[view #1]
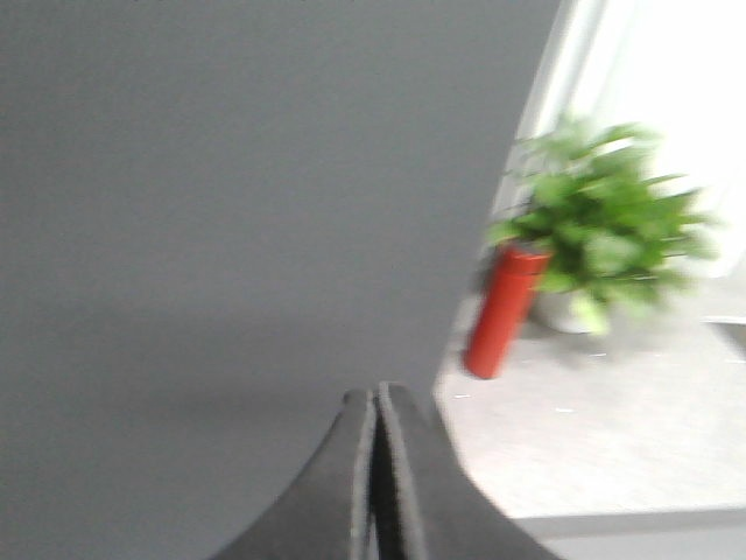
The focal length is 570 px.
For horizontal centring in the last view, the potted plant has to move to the left.
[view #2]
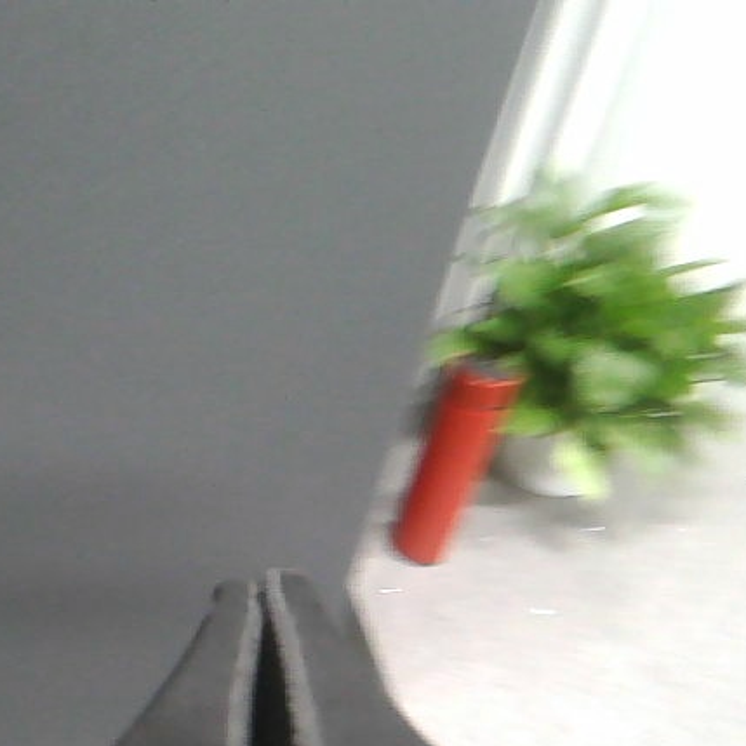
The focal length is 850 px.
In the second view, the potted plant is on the right.
